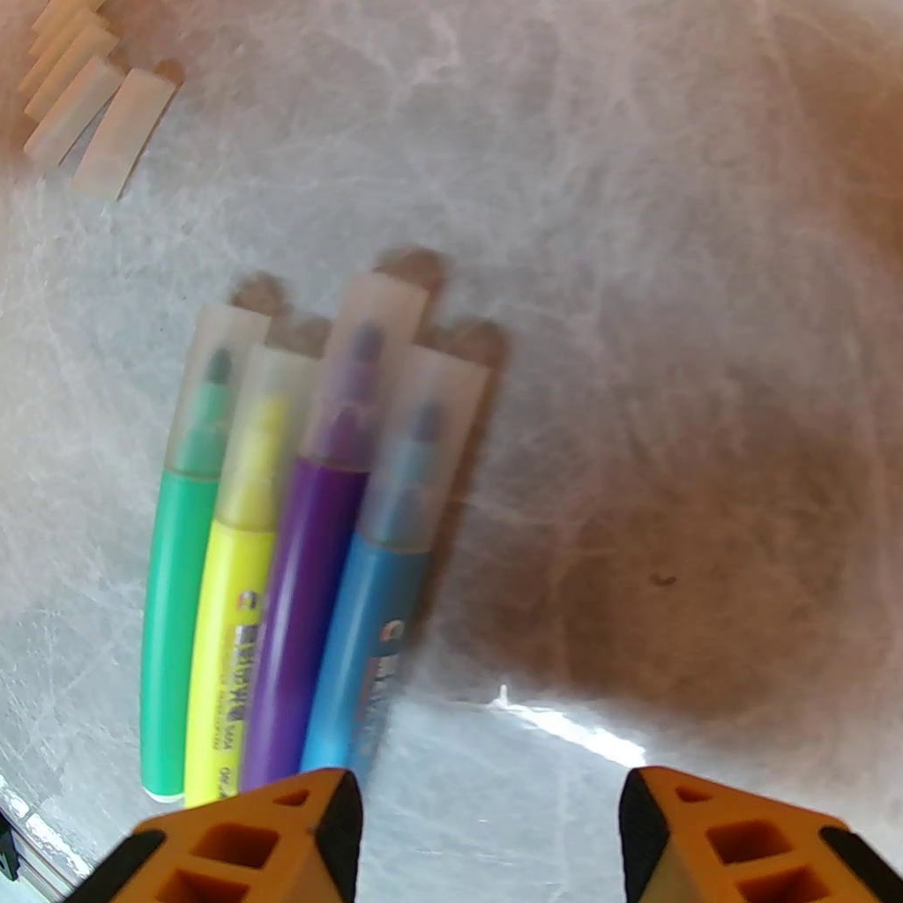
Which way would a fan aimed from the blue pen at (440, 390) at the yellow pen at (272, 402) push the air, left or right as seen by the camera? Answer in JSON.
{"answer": "left"}
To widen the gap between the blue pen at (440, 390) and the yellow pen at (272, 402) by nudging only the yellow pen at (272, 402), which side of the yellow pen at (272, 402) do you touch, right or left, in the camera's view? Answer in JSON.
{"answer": "right"}
